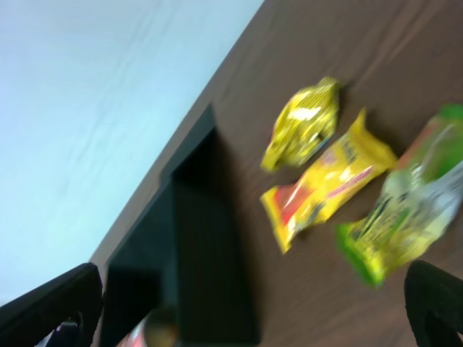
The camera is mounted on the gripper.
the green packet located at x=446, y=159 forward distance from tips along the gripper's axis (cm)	9.8
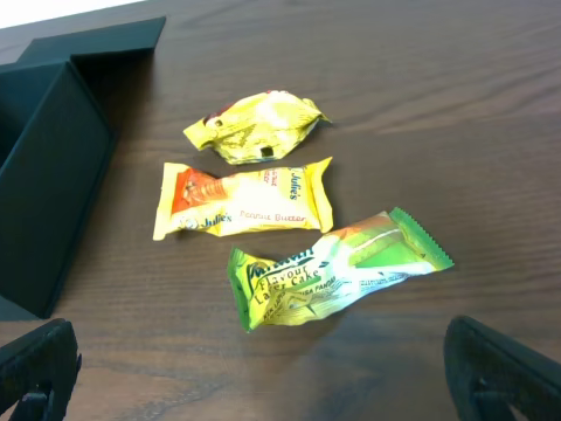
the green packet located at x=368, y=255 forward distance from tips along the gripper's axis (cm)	10.8
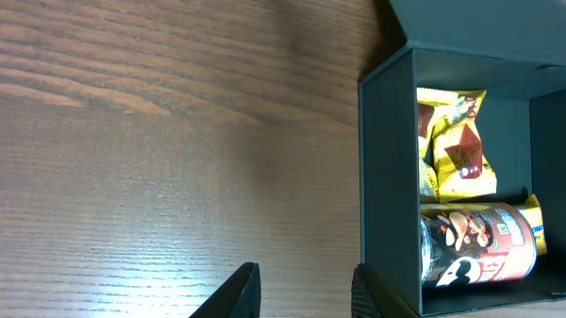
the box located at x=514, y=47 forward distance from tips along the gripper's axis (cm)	17.9
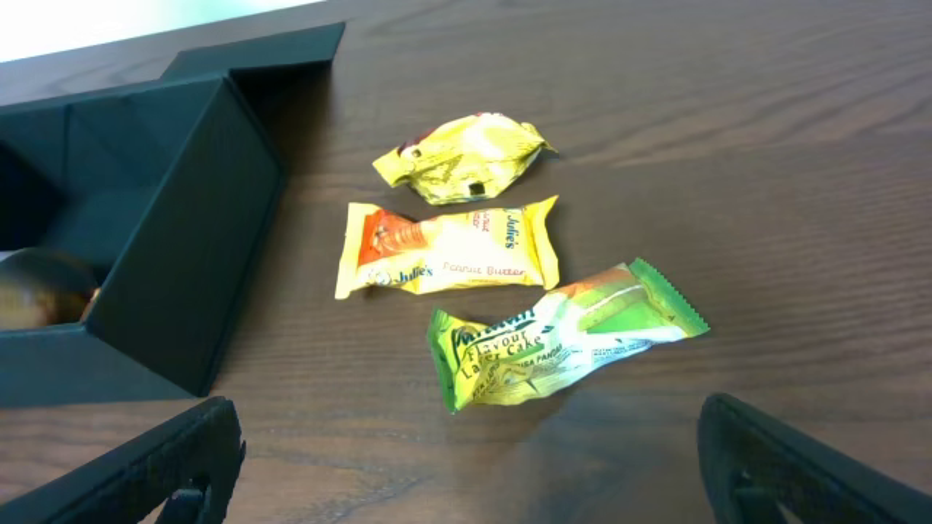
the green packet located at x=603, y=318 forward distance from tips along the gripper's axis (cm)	10.8
